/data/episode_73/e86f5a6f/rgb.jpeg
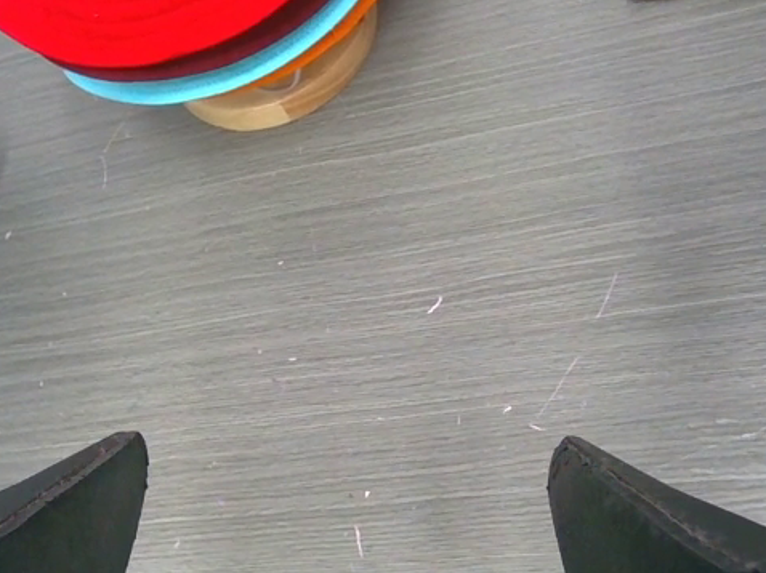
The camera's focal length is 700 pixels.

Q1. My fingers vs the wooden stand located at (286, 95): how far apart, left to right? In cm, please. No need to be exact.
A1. 4 left

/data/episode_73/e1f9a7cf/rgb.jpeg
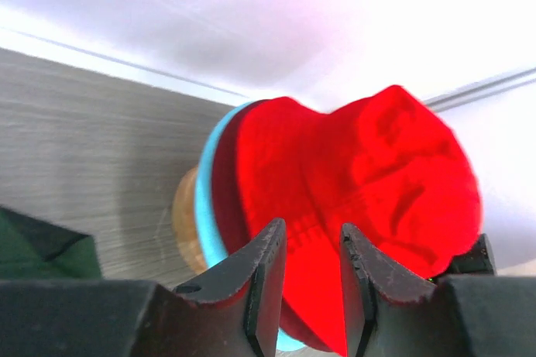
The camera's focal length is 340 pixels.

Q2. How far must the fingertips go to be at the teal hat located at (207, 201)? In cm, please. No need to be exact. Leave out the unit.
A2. 13

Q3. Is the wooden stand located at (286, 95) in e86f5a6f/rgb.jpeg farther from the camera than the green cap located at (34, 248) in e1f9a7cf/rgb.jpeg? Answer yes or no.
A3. Yes

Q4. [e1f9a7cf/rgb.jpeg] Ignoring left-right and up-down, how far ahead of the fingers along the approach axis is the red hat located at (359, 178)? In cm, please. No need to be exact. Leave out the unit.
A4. 7

